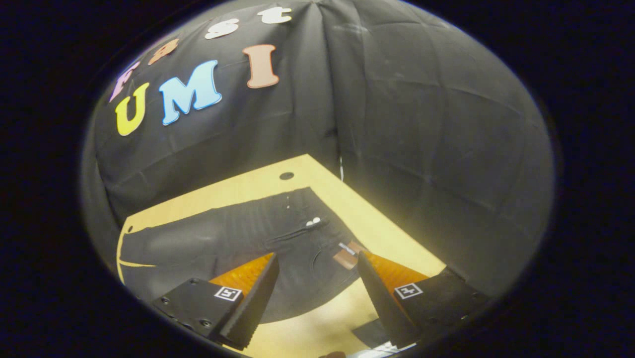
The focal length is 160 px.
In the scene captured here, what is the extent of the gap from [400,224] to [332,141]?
26.20 inches

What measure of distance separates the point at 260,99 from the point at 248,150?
32.1 cm

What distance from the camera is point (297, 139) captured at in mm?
903

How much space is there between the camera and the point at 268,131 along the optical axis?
0.821 meters

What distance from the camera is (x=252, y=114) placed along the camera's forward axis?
749mm

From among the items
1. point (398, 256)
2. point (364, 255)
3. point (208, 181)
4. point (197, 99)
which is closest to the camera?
point (364, 255)

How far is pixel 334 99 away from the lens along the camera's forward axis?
83.9 centimetres

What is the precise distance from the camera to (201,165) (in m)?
0.744

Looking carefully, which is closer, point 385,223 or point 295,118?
point 385,223

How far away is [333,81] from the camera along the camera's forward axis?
2.490ft

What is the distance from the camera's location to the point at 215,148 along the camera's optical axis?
0.749 meters

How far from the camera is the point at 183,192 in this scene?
728mm

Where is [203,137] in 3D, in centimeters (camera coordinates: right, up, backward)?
(-59.4, 26.7, -68.9)

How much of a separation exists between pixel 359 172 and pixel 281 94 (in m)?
0.615

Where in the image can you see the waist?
(317, 223)

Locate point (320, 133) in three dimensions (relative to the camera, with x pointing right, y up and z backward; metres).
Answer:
(0.022, 0.306, -0.937)

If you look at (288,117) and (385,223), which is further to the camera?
(288,117)

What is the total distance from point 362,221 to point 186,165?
91.9 cm
